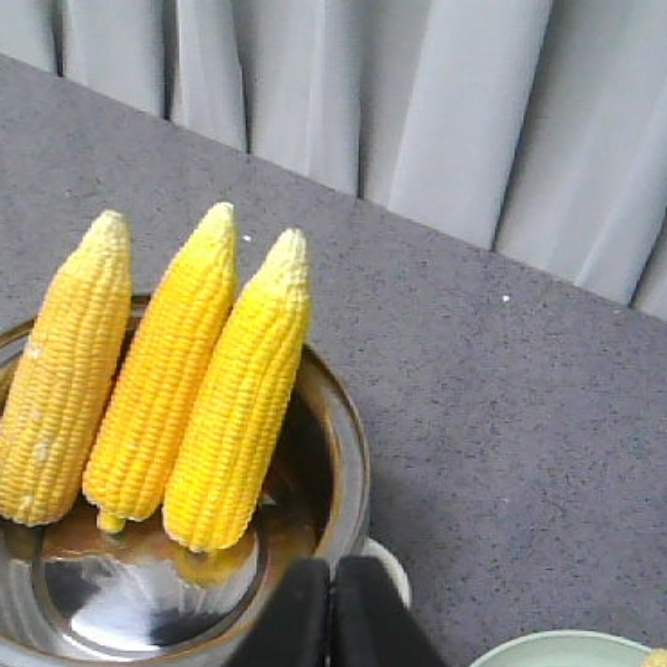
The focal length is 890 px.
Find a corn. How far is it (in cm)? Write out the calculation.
Pixel: (61, 381)
Endpoints: (18, 522), (113, 212)
Size in the image = √((113 - 18)² + (522 - 212)²) = 324 px
Physical size ≈ 17.6 cm
Depth = focal length · physical size / size in the image = 890 · 17.6 / 324 = 48.3 cm
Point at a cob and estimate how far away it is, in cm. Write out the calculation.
Pixel: (162, 375)
Endpoints: (106, 531), (222, 203)
Size in the image = √((222 - 106)² + (531 - 203)²) = 348 px
Physical size ≈ 19.2 cm
Depth = focal length · physical size / size in the image = 890 · 19.2 / 348 = 49.1 cm
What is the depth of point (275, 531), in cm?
52.5
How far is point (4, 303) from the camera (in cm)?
68.9
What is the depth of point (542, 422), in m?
0.652
